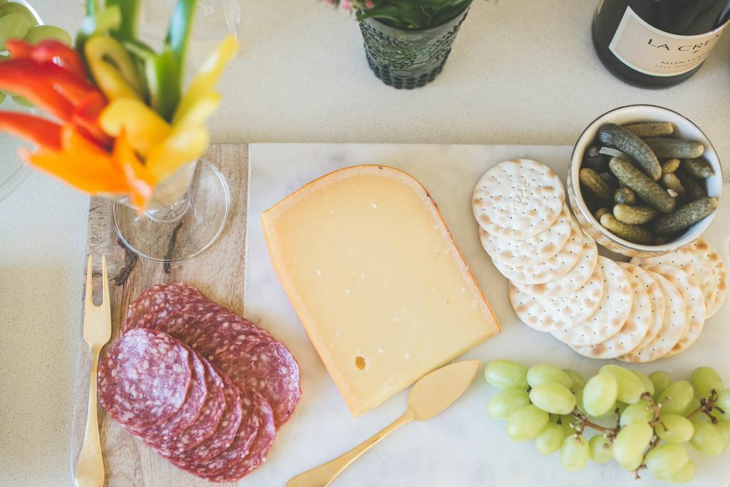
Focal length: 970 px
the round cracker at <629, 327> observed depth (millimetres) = 599
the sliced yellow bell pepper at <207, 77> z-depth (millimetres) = 463
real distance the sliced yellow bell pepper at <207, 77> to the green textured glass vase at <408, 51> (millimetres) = 174
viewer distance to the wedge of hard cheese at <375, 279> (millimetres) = 611
